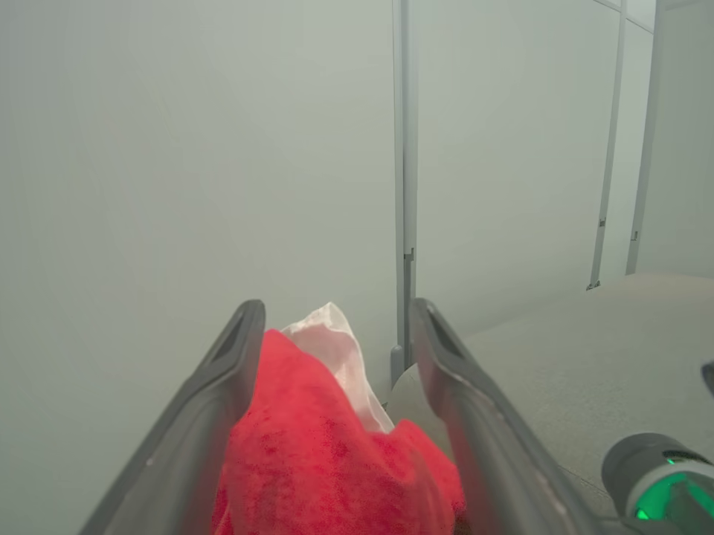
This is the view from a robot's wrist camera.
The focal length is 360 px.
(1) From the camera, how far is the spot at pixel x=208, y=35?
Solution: Around 59.7 centimetres
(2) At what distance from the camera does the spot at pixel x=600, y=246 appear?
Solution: Around 154.9 centimetres
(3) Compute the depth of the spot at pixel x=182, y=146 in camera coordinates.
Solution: Around 61.0 centimetres
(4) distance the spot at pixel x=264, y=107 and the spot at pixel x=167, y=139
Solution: Around 18.5 centimetres
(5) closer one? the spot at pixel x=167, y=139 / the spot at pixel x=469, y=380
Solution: The spot at pixel x=469, y=380
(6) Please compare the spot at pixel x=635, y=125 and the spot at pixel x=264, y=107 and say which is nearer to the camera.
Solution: The spot at pixel x=264, y=107
